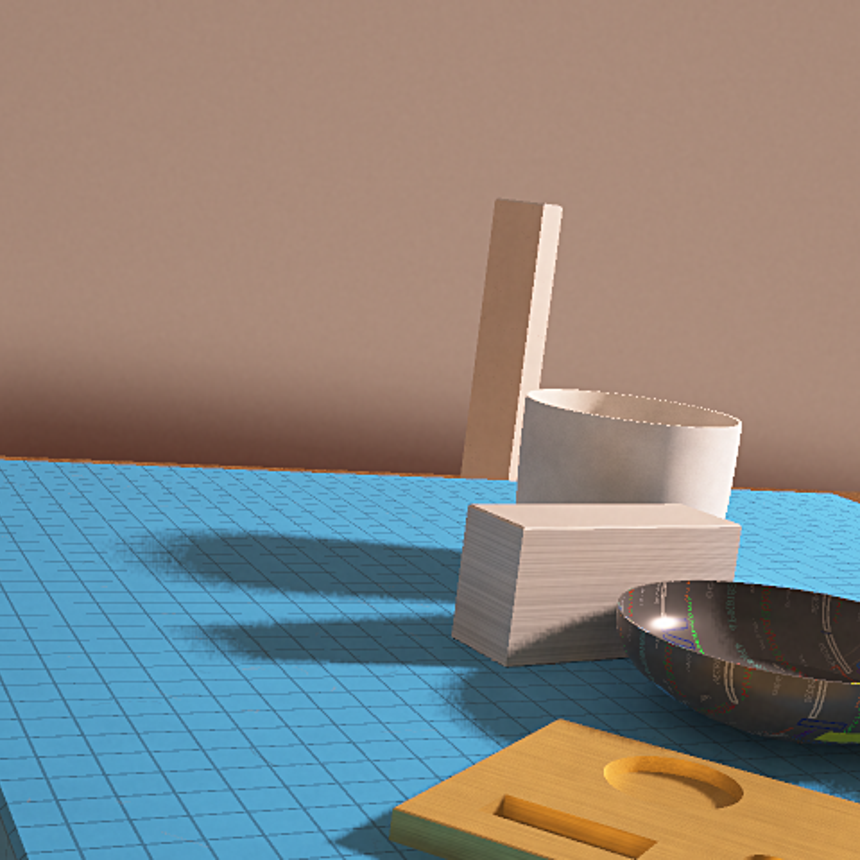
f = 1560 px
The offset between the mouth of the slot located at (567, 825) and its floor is 0.7 cm.
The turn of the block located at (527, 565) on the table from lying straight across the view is 31 deg.
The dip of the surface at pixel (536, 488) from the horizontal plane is 87 deg.
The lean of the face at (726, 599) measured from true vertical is 12 deg.
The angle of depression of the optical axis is 8 deg.
